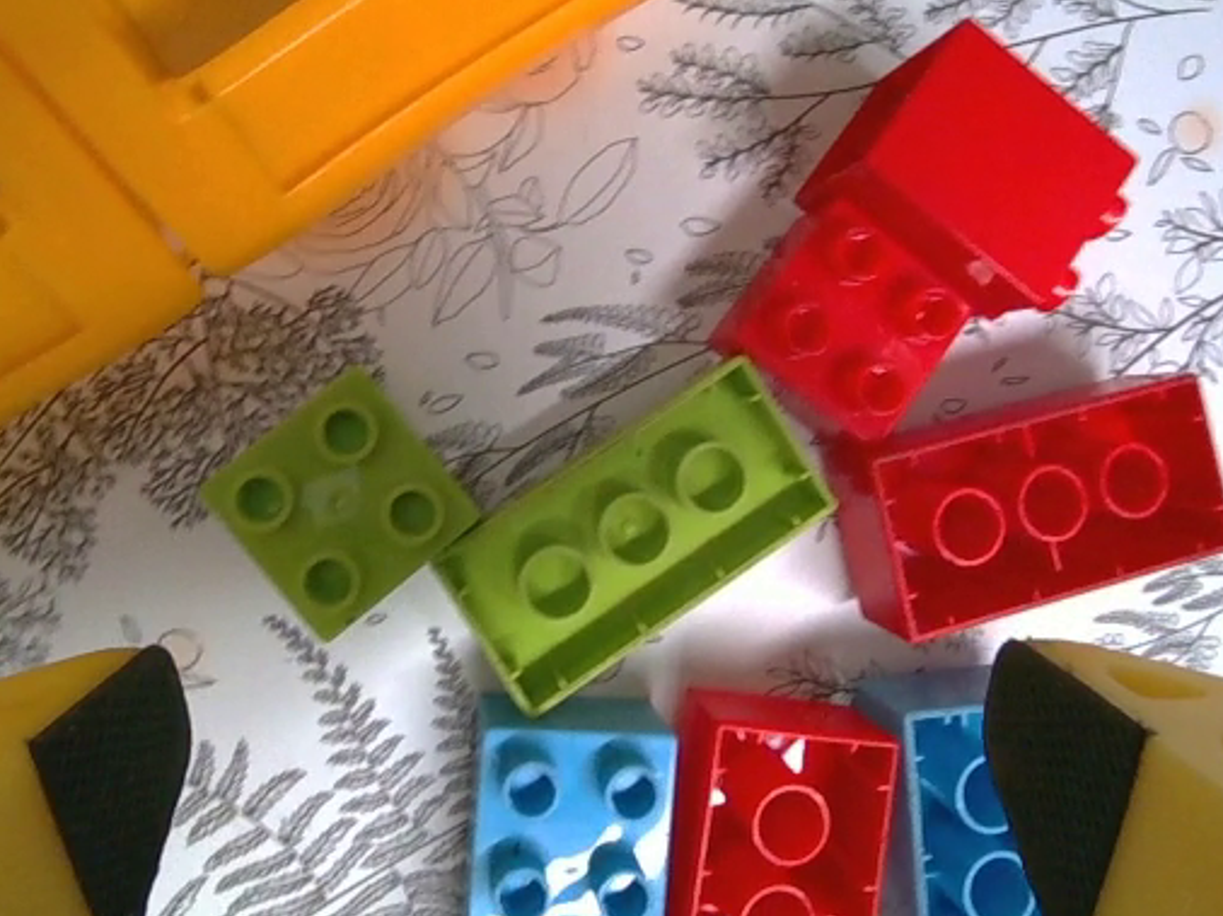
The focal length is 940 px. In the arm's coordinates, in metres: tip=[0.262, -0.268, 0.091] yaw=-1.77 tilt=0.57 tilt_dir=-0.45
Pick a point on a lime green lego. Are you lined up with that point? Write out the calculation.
Lime green lego: at (615, 547)
Where the gripper would land: (520, 586)
Error right in the image ≈ 0.017 m
Error up in the image ≈ 0.006 m
Image right, in the arm's axes = (cos(yaw), sin(yaw)) = (cos(-1.77), sin(-1.77)) = (-0.198, -0.980)
Image up, in the arm's axes = (-sin(yaw), cos(yaw)) = (0.980, -0.198)
Move = error right × image right + error up × image up = 0.017 × (-0.198, -0.980) + 0.006 × (0.980, -0.198) = (0.003, -0.018) m
Target = tip + move = (0.262, -0.268) + (0.003, -0.018) = (0.265, -0.286) m
Distance to move = √(0.003² + (-0.018)²) = 0.018 m
Lined up (within 0.02 m)? 0.018 < 0.02, so yes
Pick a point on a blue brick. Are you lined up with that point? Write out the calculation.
Blue brick: at (571, 832)
Where the gripper would land: (520, 586)
Error right in the image ≈ 0.008 m
Error up in the image ≈ -0.039 m
Image right, in the arm's axes = (cos(yaw), sin(yaw)) = (cos(-1.77), sin(-1.77)) = (-0.198, -0.980)
Image up, in the arm's axes = (-sin(yaw), cos(yaw)) = (0.980, -0.198)
Move = error right × image right + error up × image up = 0.008 × (-0.198, -0.980) + (-0.039) × (0.980, -0.198) = (-0.040, 0.000) m
Target = tip + move = (0.262, -0.268) + (-0.040, 0.000) = (0.222, -0.268) m
Distance to move = √((-0.040)² + 0.000²) = 0.040 m
Lined up (within 0.02 m)? 0.040 ≥ 0.02, so no
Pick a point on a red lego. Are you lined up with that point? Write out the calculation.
Red lego: at (980, 518)
Where the gripper would land: (520, 586)
Error right in the image ≈ 0.079 m
Error up in the image ≈ 0.010 m
Image right, in the arm's axes = (cos(yaw), sin(yaw)) = (cos(-1.77), sin(-1.77)) = (-0.198, -0.980)
Image up, in the arm's axes = (-sin(yaw), cos(yaw)) = (0.980, -0.198)
Move = error right × image right + error up × image up = 0.079 × (-0.198, -0.980) + 0.010 × (0.980, -0.198) = (-0.006, -0.079) m
Target = tip + move = (0.262, -0.268) + (-0.006, -0.079) = (0.256, -0.347) m
Distance to move = √((-0.006)² + (-0.079)²) = 0.079 m
Lined up (within 0.02 m)? 0.079 ≥ 0.02, so no
